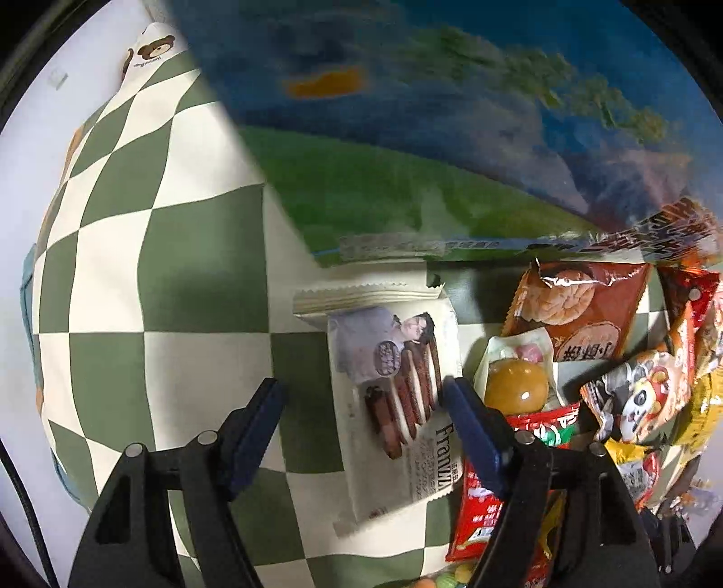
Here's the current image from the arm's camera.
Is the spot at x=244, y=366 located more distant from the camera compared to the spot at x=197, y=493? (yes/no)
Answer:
yes
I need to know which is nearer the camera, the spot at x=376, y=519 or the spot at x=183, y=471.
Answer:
the spot at x=183, y=471
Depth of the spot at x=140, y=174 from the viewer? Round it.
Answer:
about 12 cm
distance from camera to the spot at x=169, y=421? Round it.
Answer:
about 11 cm
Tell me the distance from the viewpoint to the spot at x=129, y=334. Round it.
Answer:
about 11 cm
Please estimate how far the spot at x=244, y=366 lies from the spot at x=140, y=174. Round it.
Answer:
about 15 cm
